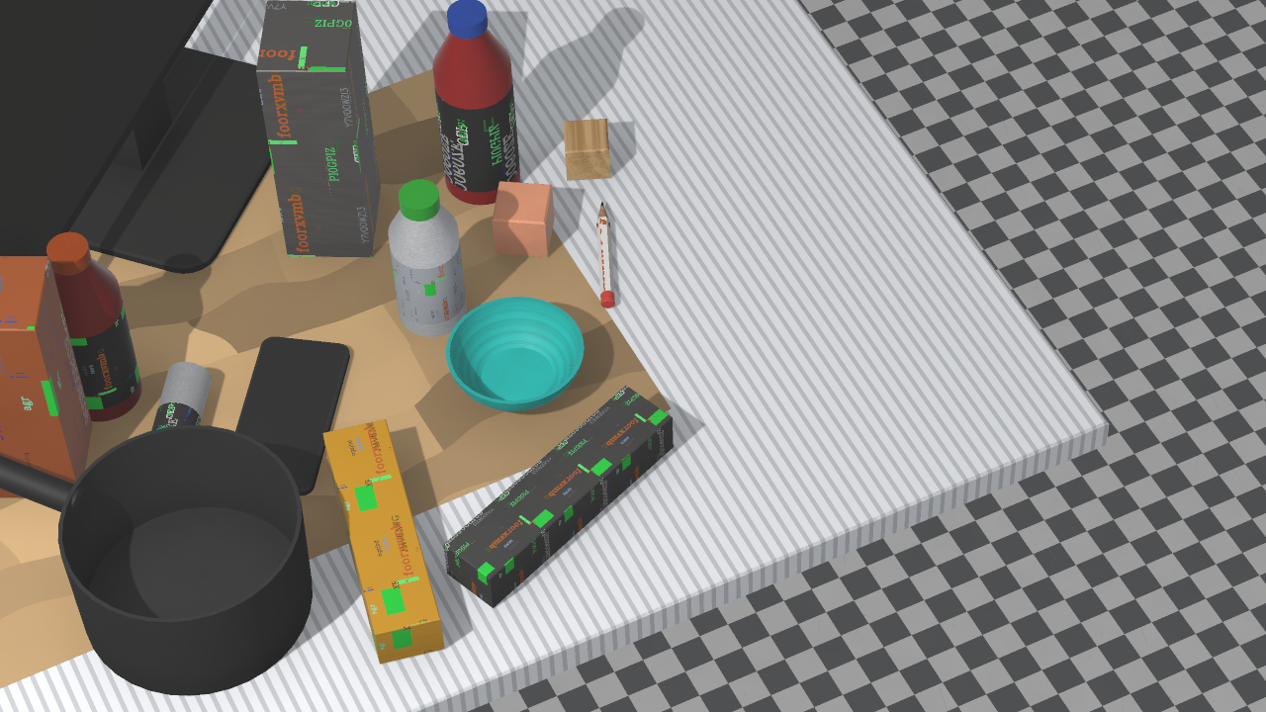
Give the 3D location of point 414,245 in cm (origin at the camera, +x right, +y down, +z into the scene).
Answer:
(-16.2, -8.2, 243.6)

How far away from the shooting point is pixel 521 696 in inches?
132.95

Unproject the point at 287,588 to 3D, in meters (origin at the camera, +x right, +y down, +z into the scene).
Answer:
(-0.240, 0.162, 2.285)

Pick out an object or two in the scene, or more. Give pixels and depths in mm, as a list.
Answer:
- bottle [426,262]: 2444 mm
- cube [587,149]: 2582 mm

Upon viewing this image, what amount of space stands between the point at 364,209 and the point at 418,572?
33.2cm

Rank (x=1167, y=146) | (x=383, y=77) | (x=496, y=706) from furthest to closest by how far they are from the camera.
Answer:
(x=1167, y=146)
(x=496, y=706)
(x=383, y=77)

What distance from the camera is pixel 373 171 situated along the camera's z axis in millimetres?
2563

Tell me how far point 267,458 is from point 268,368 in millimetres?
168

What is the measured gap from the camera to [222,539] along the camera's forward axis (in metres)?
2.392

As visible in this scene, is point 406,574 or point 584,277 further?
point 584,277

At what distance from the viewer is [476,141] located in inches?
99.92

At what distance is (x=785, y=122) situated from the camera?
2.642 metres

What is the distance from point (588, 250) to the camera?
2562 millimetres

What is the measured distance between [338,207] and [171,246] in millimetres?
145

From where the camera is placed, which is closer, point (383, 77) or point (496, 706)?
point (383, 77)

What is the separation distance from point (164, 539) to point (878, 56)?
1.738 metres

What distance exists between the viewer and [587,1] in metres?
2.735

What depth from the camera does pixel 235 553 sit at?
2.384 m
